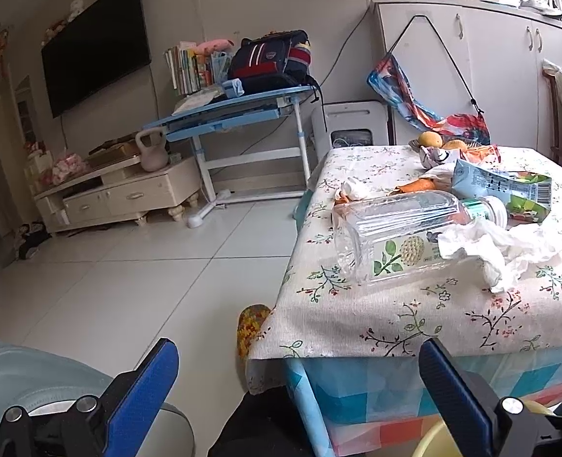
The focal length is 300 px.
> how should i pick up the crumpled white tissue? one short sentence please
pinch it gently from above so it doesn't tear.
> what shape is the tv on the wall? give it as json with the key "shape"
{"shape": "rectangular"}
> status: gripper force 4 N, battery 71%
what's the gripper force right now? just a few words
it's 4 N
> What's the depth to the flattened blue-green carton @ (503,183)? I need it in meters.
0.270 metres
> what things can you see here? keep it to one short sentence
there's a table with a floral cloth, a clear bottle, a crumpled tissue and a carton, with a desk, a backpack, a tv and white cabinets behind.
